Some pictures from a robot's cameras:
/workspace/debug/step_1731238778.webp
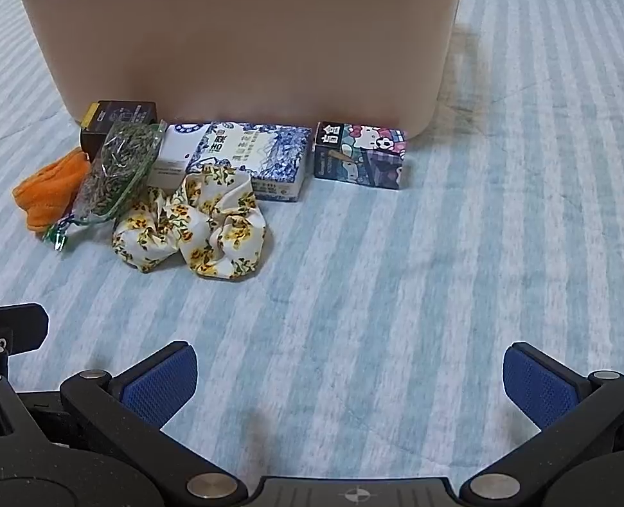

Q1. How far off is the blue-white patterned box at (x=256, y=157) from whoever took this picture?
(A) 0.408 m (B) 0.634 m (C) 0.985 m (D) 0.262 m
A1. (D) 0.262 m

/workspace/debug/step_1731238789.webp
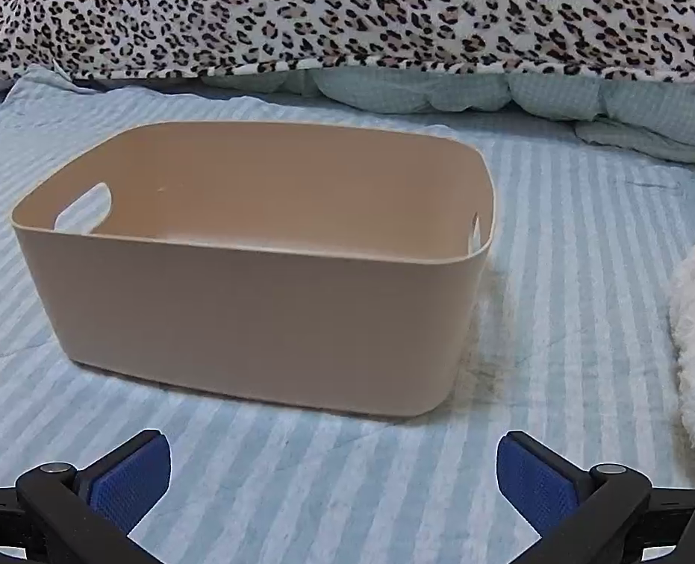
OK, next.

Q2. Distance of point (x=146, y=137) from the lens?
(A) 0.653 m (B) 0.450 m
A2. (B) 0.450 m

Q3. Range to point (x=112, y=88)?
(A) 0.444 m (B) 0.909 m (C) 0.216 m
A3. (B) 0.909 m

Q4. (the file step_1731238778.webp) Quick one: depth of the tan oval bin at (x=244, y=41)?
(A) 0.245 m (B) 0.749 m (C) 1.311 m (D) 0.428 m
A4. (A) 0.245 m

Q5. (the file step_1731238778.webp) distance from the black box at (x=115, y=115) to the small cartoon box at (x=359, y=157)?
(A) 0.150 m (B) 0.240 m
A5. (A) 0.150 m

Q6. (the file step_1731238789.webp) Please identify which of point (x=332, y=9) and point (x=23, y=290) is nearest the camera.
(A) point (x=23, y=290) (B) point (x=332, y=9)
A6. (A) point (x=23, y=290)

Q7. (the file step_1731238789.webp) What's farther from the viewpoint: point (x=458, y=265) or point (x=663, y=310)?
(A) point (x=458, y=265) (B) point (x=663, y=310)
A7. (B) point (x=663, y=310)

